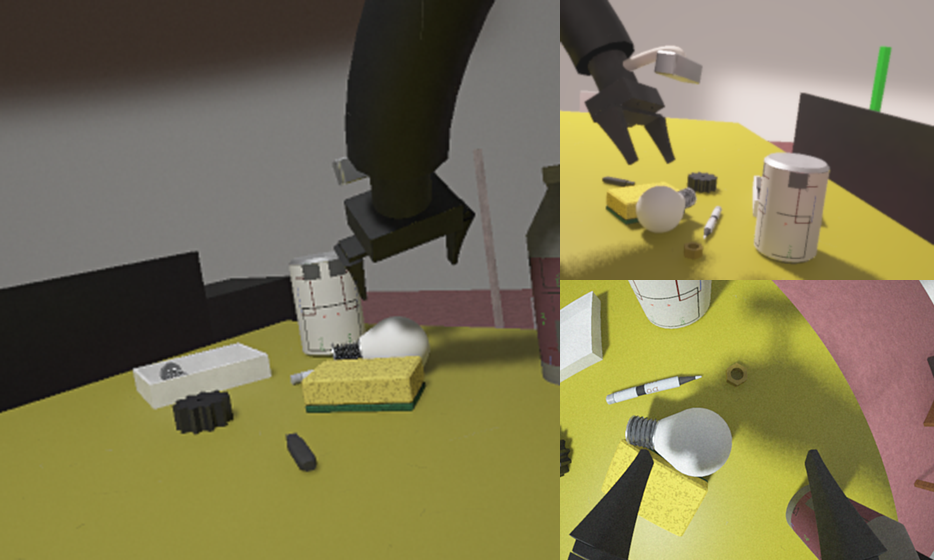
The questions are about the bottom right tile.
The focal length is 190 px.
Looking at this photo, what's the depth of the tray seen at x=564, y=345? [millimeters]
139 millimeters.
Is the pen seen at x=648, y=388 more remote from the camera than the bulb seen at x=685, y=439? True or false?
True.
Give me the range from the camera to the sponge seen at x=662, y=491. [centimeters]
14.1 centimeters.
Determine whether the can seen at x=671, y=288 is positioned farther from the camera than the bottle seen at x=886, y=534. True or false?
True.
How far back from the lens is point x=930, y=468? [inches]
57.1 inches.
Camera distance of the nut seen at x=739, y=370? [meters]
0.179 meters.
